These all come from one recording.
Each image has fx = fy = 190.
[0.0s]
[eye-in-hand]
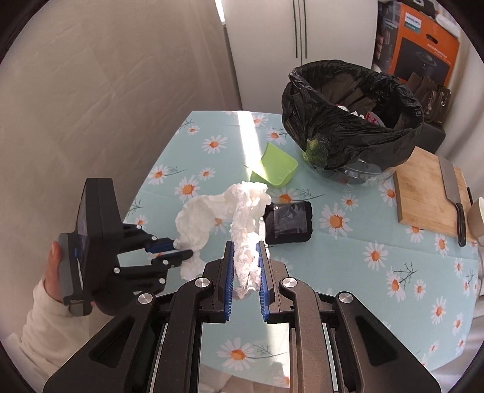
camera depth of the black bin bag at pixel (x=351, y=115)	17.8 centimeters
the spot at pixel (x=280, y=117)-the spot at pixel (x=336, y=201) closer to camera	The spot at pixel (x=336, y=201)
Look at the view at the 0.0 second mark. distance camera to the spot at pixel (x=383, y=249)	26.1 centimeters
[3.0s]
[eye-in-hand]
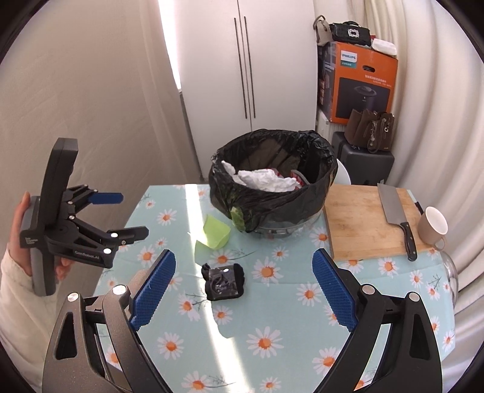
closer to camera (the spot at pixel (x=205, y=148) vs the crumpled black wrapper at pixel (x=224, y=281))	The crumpled black wrapper at pixel (x=224, y=281)
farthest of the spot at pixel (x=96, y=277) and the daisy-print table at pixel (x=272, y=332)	The spot at pixel (x=96, y=277)
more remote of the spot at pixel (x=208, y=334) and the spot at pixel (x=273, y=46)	The spot at pixel (x=273, y=46)
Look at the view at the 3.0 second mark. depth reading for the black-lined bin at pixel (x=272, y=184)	35.1 centimeters
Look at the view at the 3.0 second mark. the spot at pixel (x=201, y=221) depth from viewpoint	49.5 centimeters
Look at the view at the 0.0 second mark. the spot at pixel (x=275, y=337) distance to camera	23.1 centimeters
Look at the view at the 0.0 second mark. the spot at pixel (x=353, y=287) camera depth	24.4 centimeters
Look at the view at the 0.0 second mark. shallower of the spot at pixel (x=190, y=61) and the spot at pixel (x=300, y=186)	The spot at pixel (x=300, y=186)
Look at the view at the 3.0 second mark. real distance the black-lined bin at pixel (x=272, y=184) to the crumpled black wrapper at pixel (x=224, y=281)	20.3 centimeters
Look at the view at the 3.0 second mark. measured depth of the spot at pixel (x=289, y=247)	41.1 centimeters
